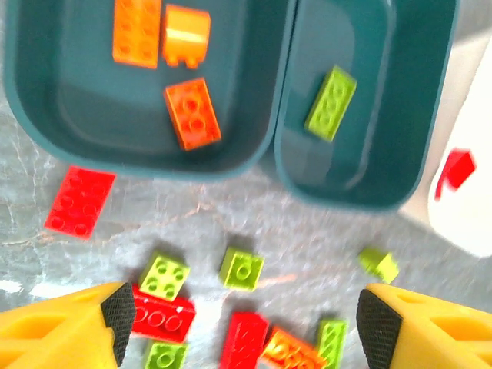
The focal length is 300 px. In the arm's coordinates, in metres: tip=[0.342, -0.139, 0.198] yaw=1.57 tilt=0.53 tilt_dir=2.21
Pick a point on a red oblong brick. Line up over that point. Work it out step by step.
Red oblong brick: at (79, 201)
Going straight down, the gripper lands at: (156, 199)
Gap right in the picture ≈ -0.058 m
Gap up in the picture ≈ 0.007 m
Picture right, in the arm's axes = (cos(yaw), sin(yaw)) = (cos(1.57), sin(1.57)) = (0.001, 1.000)
Picture up, in the arm's axes = (-sin(yaw), cos(yaw)) = (-1.000, 0.001)
Move = gap right × picture right + gap up × picture up = -0.058 × (0.001, 1.000) + 0.007 × (-1.000, 0.001) = (-0.007, -0.058) m
New position = tip + move = (0.342, -0.139) + (-0.007, -0.058) = (0.335, -0.197) m
Length of the move = √((-0.007)² + (-0.058)²) = 0.058 m
Lined up before the move (within 0.02 m)? 0.058 ≥ 0.02, so no
